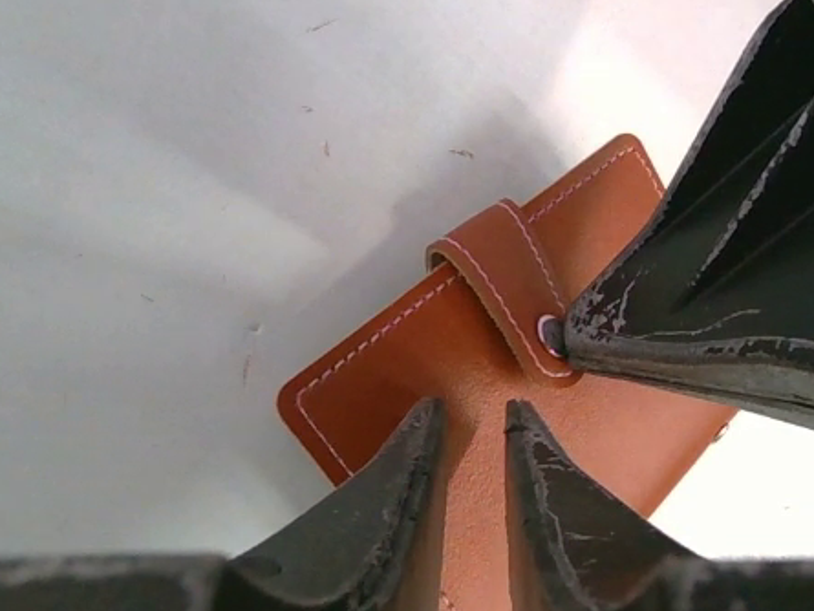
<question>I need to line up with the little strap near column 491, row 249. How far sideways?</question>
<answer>That's 0.4 cm right.</answer>
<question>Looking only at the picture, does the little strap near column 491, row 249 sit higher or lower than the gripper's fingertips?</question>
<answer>In the picture, the little strap near column 491, row 249 appears higher than the gripper's fingertips.</answer>
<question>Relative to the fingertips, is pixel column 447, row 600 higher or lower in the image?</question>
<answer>Pixel column 447, row 600 is lower in the image.</answer>
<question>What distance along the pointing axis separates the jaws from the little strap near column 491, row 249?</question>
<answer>The little strap near column 491, row 249 is 3.1 cm ahead.</answer>
